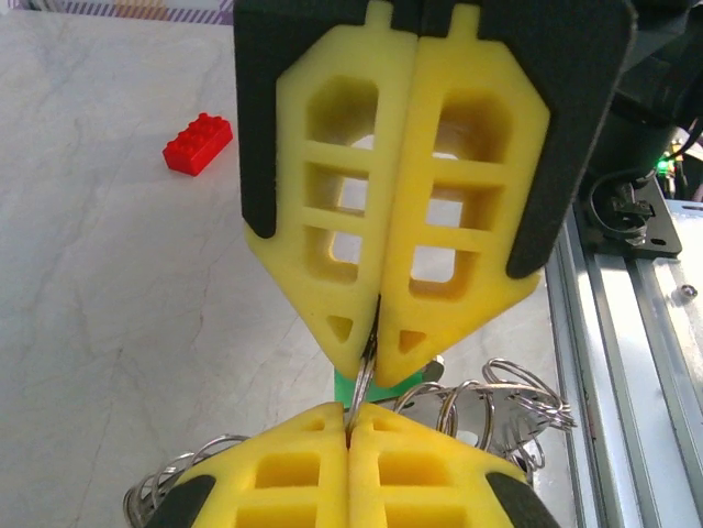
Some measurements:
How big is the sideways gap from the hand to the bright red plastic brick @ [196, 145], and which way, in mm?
133 to the left

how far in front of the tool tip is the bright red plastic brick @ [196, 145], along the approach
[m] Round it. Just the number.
0.32

